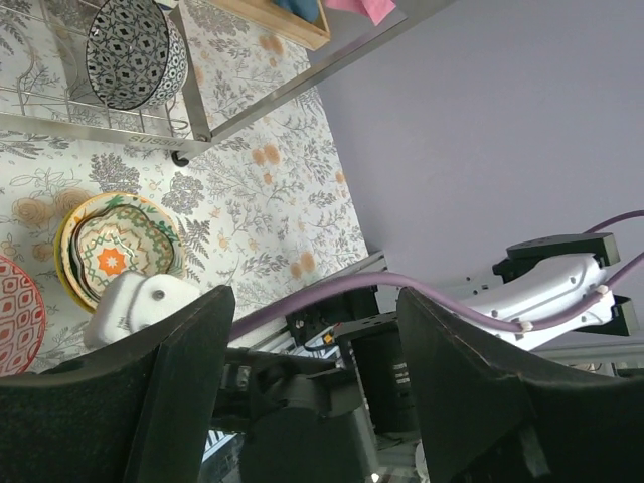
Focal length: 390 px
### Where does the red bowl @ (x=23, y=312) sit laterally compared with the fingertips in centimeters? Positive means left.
+23.4

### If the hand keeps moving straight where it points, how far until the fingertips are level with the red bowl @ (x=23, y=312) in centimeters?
7.5

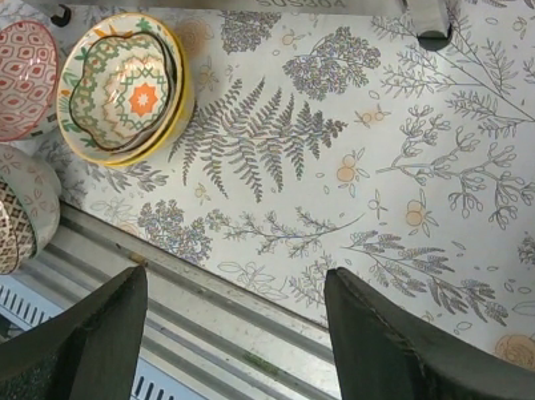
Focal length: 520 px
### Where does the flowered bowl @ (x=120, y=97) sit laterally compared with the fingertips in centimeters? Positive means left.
+10.0

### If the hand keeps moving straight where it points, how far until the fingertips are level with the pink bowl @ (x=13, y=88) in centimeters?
32.6

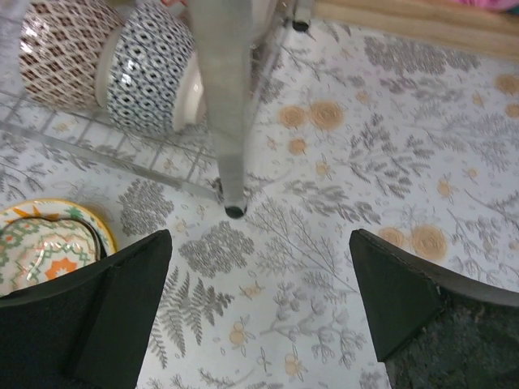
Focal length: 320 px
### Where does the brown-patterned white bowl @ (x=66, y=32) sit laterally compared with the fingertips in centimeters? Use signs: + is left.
+14.7

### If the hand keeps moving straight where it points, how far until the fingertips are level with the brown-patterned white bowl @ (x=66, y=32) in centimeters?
16.4

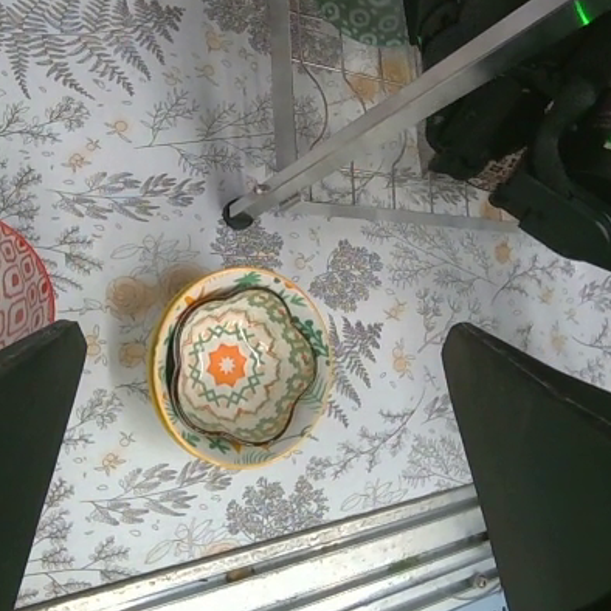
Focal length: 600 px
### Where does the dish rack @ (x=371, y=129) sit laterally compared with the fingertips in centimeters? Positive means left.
-5.2

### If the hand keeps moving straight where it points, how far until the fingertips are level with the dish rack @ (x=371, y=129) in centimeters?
16.1

